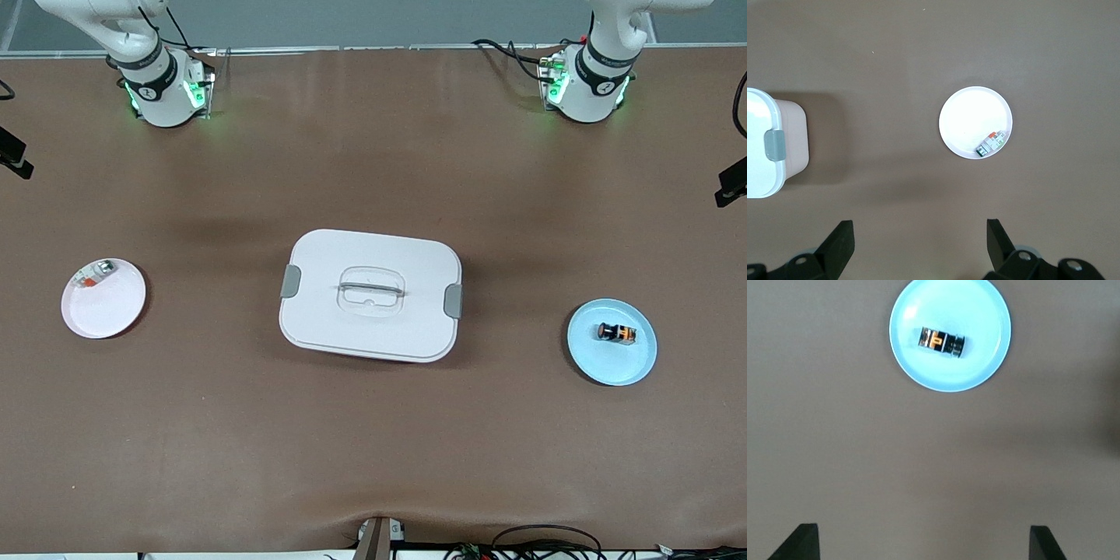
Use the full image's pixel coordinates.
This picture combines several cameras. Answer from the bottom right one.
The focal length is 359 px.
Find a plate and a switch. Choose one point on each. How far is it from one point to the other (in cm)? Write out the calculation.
Plate: at (953, 293), depth: about 54.4 cm
Switch: at (943, 343), depth: about 52.8 cm
Gap in the image plane: about 8.1 cm
Depth gap = 54.4 - 52.8 = 1.6 cm
Distance = sqrt(gap in the image plane^2 + depth gap^2) = sqrt(8.1^2 + 1.6^2) = 8.3 cm
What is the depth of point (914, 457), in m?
0.605
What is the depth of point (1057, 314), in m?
0.560
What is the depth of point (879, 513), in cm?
62.5
